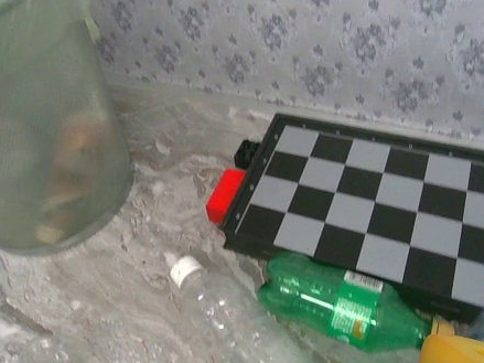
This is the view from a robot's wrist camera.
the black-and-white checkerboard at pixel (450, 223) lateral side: right
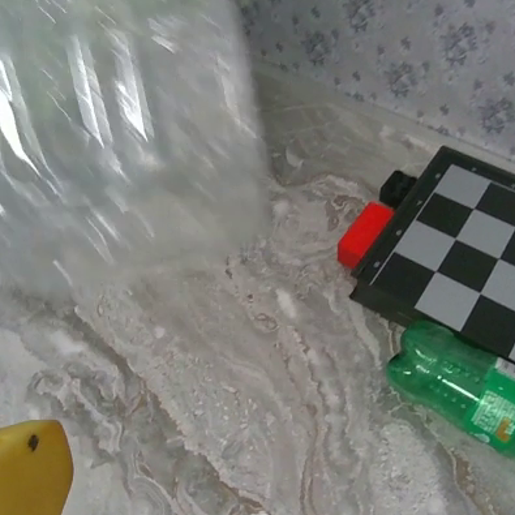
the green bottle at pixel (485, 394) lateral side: right
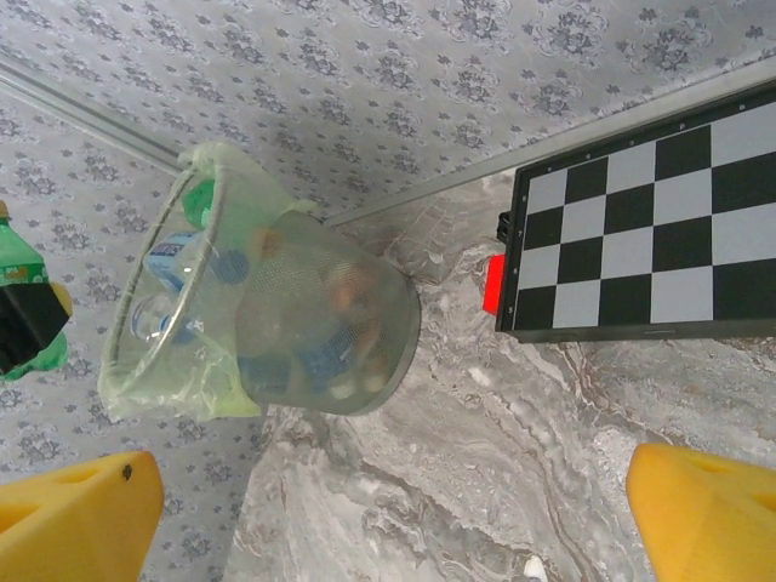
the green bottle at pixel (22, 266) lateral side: left
